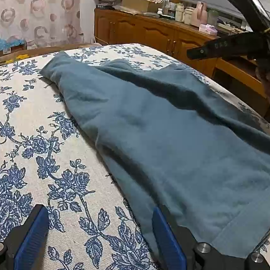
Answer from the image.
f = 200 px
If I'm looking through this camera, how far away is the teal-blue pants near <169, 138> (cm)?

Roughly 18.0 cm.

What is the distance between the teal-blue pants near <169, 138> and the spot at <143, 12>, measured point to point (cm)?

Around 167.9 cm.

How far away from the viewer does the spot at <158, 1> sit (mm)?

1496 mm, roughly.

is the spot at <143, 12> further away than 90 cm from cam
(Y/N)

Y

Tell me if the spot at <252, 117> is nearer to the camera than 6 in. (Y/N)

N

